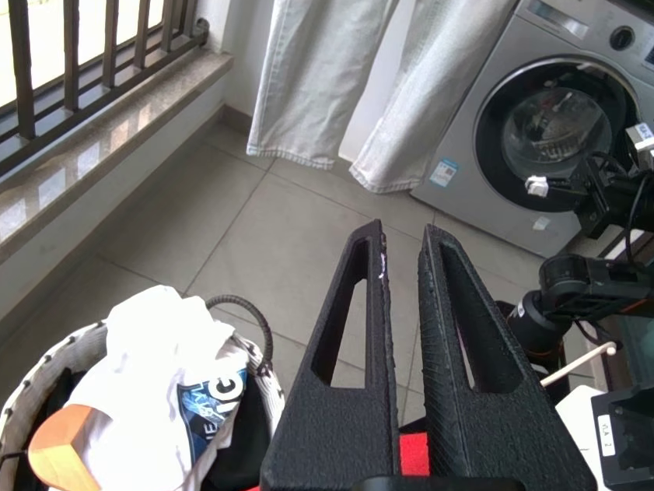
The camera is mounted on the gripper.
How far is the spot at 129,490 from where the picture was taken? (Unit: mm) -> 595 millimeters
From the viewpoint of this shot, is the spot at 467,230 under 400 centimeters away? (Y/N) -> Y
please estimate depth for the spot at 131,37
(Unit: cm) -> 123.1 centimeters
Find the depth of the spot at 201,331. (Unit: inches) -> 29.3 inches
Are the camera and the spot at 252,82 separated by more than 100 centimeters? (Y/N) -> Y
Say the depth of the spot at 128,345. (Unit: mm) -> 709 millimeters
